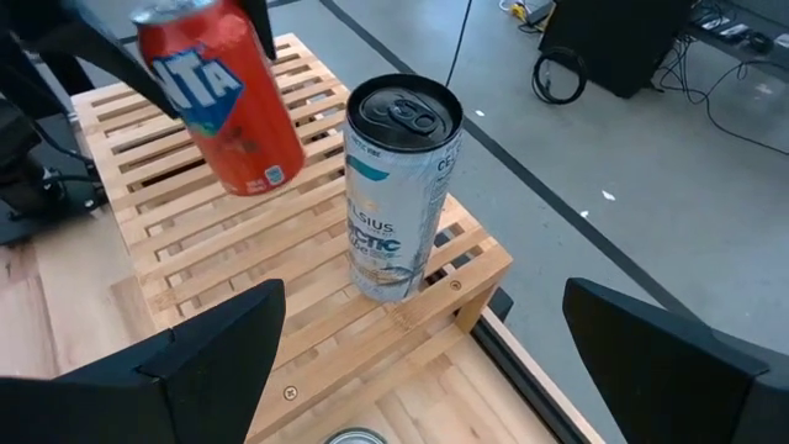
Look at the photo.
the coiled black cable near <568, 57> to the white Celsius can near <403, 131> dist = 2.304 m
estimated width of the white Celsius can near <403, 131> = 0.051 m
